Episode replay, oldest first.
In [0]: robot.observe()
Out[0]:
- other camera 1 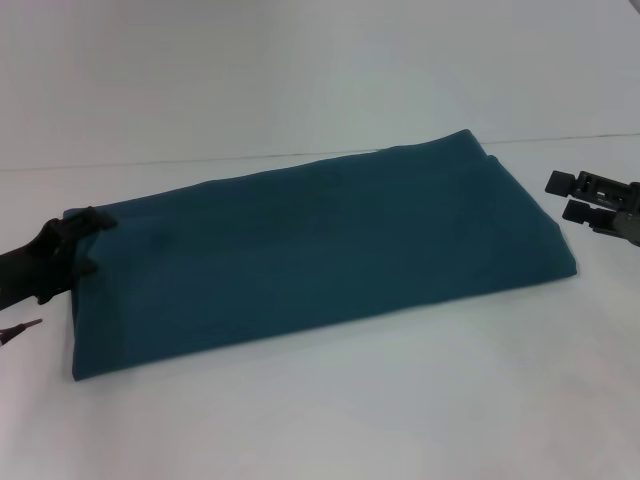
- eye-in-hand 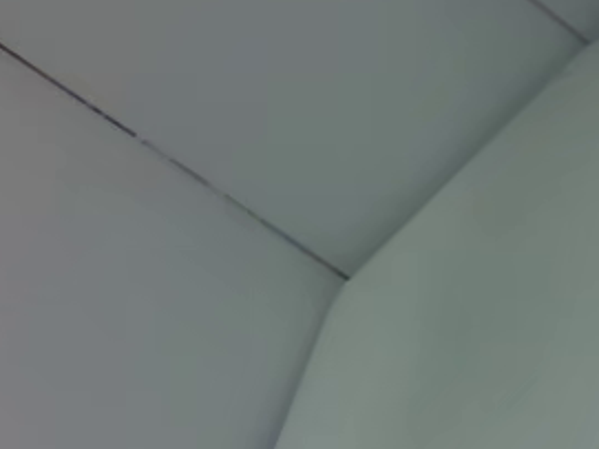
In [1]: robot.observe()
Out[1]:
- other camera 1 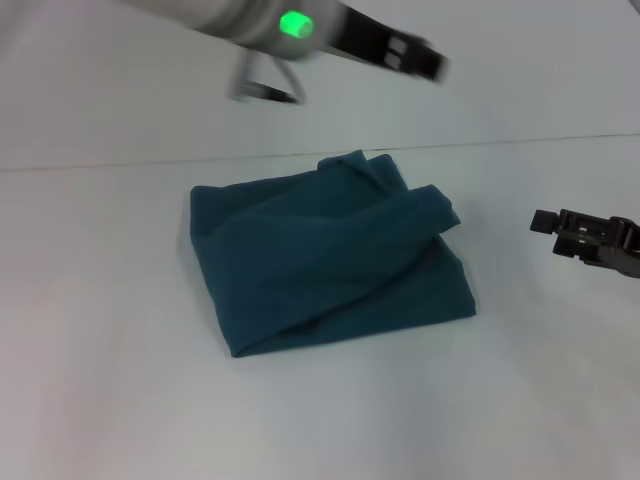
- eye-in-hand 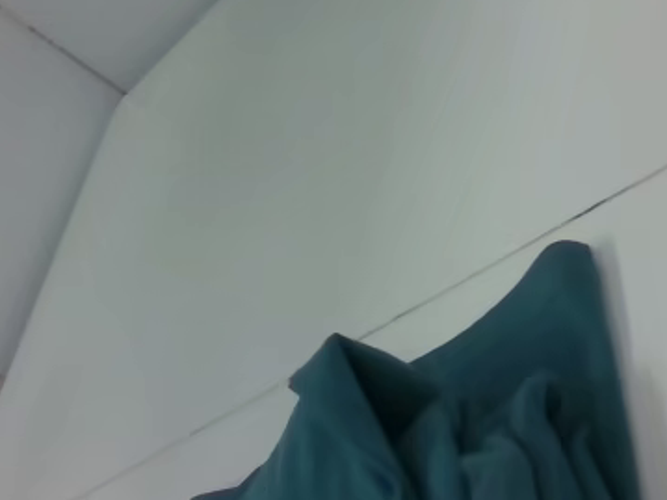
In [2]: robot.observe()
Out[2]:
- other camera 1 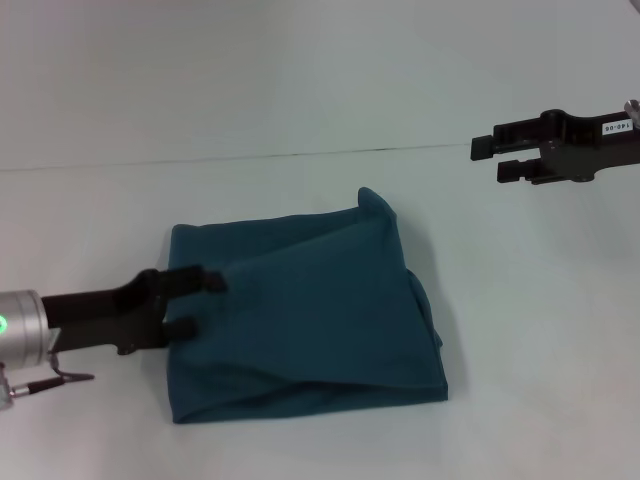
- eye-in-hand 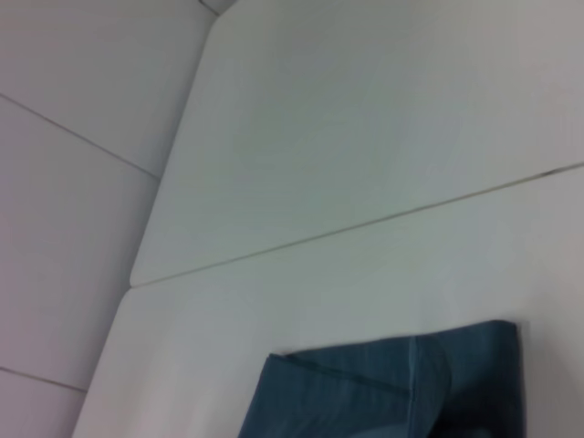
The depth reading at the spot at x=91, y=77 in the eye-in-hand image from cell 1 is 1.26 m.
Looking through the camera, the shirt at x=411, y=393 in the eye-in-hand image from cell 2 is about 0.40 m away.
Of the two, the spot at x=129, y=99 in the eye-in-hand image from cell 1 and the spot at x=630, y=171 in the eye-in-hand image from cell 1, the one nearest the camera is the spot at x=630, y=171 in the eye-in-hand image from cell 1.
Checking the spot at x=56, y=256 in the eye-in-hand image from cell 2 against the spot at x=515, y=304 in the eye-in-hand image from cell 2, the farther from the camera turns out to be the spot at x=56, y=256 in the eye-in-hand image from cell 2.
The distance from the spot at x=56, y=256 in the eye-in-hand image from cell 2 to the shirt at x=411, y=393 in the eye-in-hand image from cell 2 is 0.66 m.
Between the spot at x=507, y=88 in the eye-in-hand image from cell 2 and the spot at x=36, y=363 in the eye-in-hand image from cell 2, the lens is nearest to the spot at x=507, y=88 in the eye-in-hand image from cell 2.
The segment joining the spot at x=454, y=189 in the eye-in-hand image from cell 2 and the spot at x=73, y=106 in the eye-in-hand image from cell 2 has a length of 0.70 m.
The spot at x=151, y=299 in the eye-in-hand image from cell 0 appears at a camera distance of 1.21 m.
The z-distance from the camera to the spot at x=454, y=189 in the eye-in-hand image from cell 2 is 0.45 m.
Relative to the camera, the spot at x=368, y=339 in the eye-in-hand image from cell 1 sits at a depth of 0.54 m.
